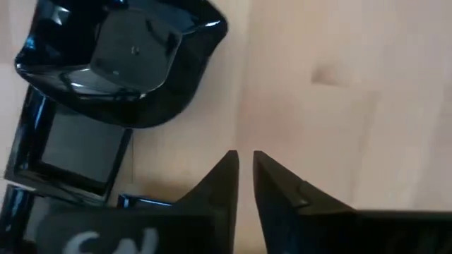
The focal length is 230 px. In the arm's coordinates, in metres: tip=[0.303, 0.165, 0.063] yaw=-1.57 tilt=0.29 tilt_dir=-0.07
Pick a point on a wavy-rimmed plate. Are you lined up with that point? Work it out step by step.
Wavy-rimmed plate: at (121, 63)
Going straight down, the gripper lands at: (238, 149)
Error right in the picture ≈ -0.065 m
Error up in the picture ≈ 0.051 m
Picture right, in the arm's axes = (cos(yaw), sin(yaw)) = (cos(-1.57), sin(-1.57)) = (0.001, -1.000)
Picture up, in the arm's axes = (-sin(yaw), cos(yaw)) = (1.000, 0.001)
Move = error right · picture right + error up · picture up = -0.065 · (0.001, -1.000) + 0.051 · (1.000, 0.001) = (0.051, 0.065) m
Target = tip + move = (0.303, 0.165) + (0.051, 0.065) = (0.354, 0.230) m
Length of the move = √(0.051² + 0.065²) = 0.083 m
Lined up (within 0.02 m)? 0.083 ≥ 0.02, so no
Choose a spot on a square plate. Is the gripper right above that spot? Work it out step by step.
Square plate: at (70, 152)
Going straight down, the gripper lands at: (238, 149)
Error right in the picture ≈ -0.106 m
Error up in the picture ≈ 0.000 m
Picture right, in the arm's axes = (cos(yaw), sin(yaw)) = (cos(-1.57), sin(-1.57)) = (0.001, -1.000)
Picture up, in the arm's axes = (-sin(yaw), cos(yaw)) = (1.000, 0.001)
Move = error right · picture right + error up · picture up = -0.106 · (0.001, -1.000) + 0.000 · (1.000, 0.001) = (0.000, 0.106) m
Target = tip + move = (0.303, 0.165) + (0.000, 0.106) = (0.303, 0.271) m
Length of the move = √(0.000² + 0.106²) = 0.106 m
Lined up (within 0.02 m)? 0.106 ≥ 0.02, so no
